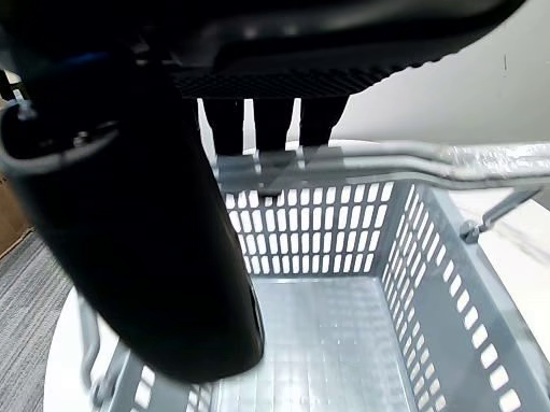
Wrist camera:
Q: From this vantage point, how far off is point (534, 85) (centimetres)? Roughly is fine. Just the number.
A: 64
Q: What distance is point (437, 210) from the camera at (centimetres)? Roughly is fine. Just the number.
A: 27
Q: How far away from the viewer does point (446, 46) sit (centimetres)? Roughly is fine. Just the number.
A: 6
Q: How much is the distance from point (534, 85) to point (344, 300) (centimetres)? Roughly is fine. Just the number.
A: 57
